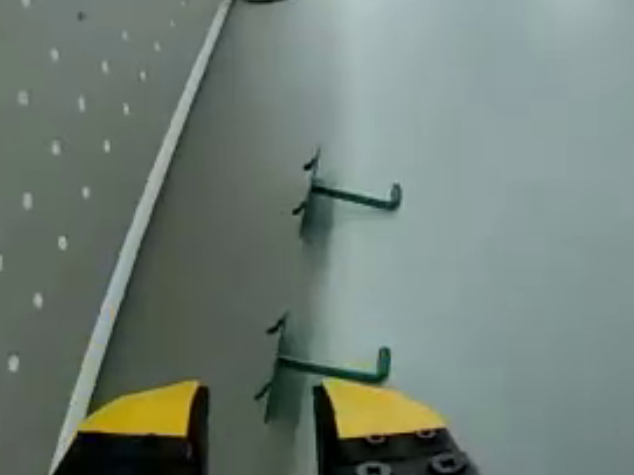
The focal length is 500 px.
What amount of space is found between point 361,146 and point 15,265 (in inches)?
6.70

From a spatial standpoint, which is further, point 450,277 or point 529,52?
point 529,52

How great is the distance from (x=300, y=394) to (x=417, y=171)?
11.7 centimetres

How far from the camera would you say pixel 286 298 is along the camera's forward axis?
0.668 ft

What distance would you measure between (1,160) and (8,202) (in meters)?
0.014

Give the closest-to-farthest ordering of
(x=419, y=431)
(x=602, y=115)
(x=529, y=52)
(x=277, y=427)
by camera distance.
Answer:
(x=419, y=431) → (x=277, y=427) → (x=602, y=115) → (x=529, y=52)

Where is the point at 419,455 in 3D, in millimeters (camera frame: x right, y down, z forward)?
(19, 39, 81)

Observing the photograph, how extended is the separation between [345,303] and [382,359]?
30mm

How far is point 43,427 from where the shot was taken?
0.514 ft

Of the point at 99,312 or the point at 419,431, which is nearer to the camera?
the point at 419,431

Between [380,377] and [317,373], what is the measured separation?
2.3cm

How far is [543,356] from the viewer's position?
173 millimetres

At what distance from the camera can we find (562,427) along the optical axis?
156mm

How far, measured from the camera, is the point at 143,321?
20.4cm

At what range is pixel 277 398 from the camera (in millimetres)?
179

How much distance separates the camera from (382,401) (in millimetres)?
101

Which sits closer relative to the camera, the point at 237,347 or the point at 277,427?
the point at 277,427

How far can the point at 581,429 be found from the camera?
0.154m

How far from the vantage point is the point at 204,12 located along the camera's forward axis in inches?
12.13

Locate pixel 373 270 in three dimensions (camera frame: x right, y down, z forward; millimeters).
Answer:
(23, 14, 206)

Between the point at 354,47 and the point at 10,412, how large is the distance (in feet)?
0.898

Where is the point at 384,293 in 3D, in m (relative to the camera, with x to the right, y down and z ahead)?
(0.028, 0.023, 0.199)

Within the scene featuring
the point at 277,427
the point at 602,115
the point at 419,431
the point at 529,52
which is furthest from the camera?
the point at 529,52
